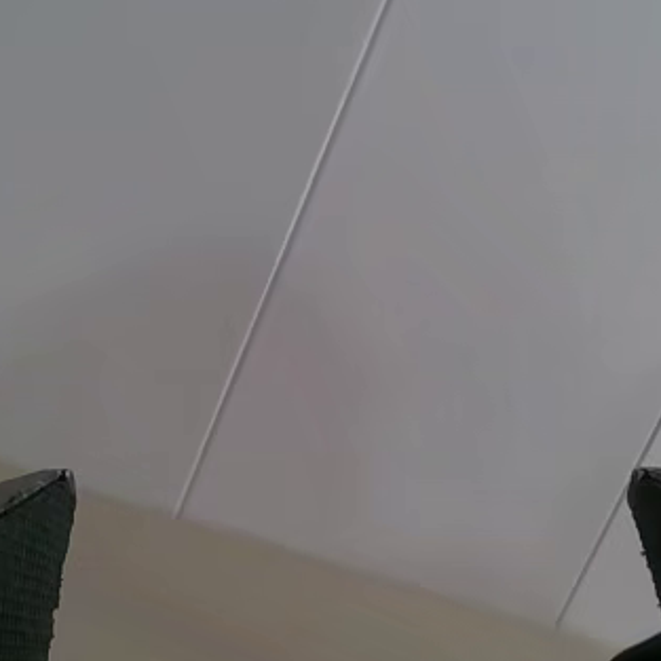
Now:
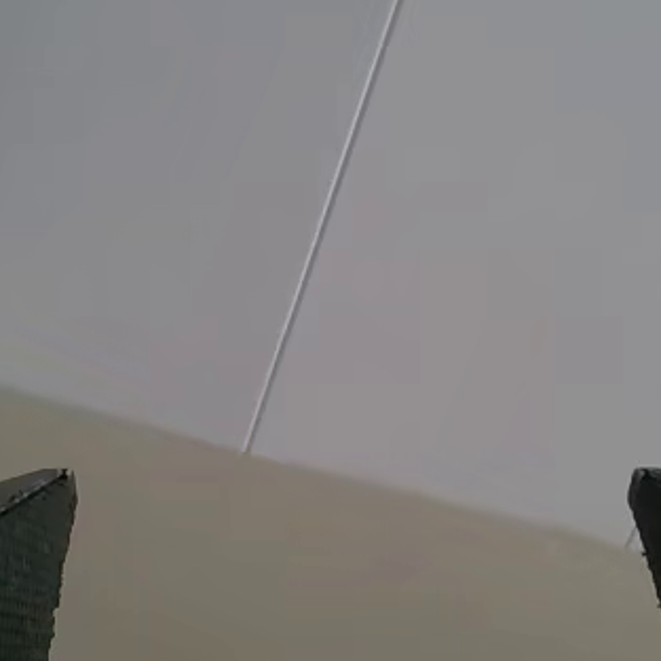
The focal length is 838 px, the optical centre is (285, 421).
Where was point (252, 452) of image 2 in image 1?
[184, 516]
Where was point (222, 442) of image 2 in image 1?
[154, 503]
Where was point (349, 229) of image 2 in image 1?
[293, 296]
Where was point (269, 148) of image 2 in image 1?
[218, 213]
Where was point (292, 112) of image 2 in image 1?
[243, 179]
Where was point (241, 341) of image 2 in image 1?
[180, 401]
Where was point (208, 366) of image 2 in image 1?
[144, 425]
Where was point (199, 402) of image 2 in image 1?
[133, 461]
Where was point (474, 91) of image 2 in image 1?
[421, 172]
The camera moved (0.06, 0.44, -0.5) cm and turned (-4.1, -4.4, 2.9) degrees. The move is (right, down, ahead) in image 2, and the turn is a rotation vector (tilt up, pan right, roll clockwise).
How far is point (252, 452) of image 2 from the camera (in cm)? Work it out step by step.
Same point in image 1: (184, 516)
Lens distortion: small
With the camera's turn undone = (184, 516) rotated by (4.1, 4.4, -2.9) degrees = (253, 459)
Parallax in y = 459 - 452 = 7 px, too small to triangulate
Depth: about 68.5 cm
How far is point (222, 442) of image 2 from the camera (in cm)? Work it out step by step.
Same point in image 1: (154, 503)
Lens distortion: small
With the camera's turn undone = (154, 503) rotated by (4.1, 4.4, -2.9) degrees = (222, 447)
Parallax in y = 447 - 442 = 5 px, too small to triangulate
Depth: about 68.1 cm
